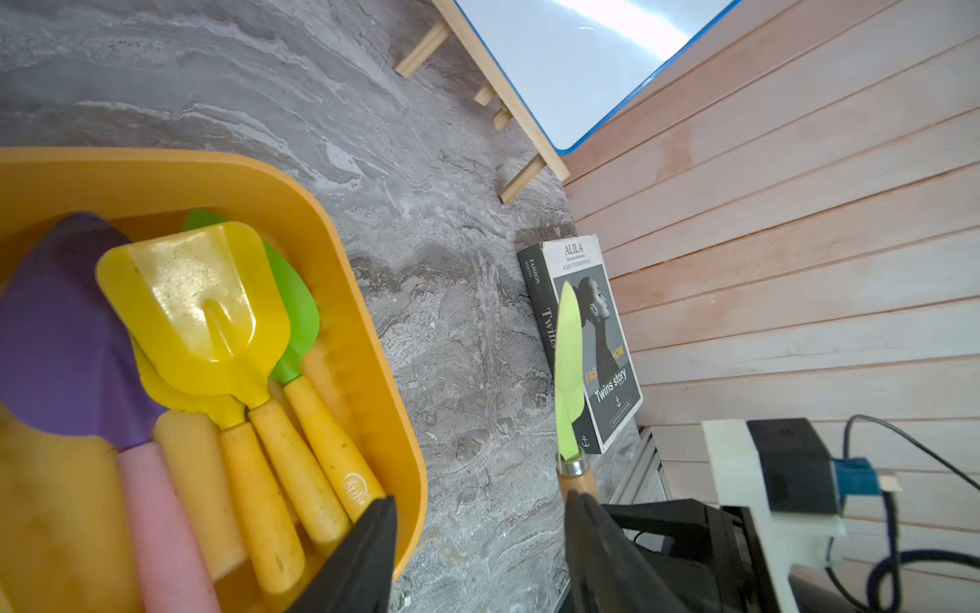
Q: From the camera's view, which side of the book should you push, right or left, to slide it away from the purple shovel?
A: left
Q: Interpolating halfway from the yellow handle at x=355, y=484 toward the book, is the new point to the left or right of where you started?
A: right
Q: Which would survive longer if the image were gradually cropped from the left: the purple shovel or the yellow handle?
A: the yellow handle
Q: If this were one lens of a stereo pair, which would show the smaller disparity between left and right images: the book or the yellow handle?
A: the book
